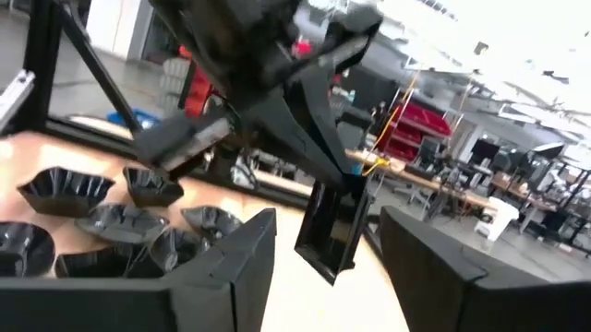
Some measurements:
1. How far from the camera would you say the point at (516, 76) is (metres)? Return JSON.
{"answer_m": 4.64}
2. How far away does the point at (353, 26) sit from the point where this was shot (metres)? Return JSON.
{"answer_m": 0.19}
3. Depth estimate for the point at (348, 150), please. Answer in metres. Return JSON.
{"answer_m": 2.47}
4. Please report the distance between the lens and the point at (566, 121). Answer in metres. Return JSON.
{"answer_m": 4.72}
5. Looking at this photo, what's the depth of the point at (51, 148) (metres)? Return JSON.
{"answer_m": 0.55}
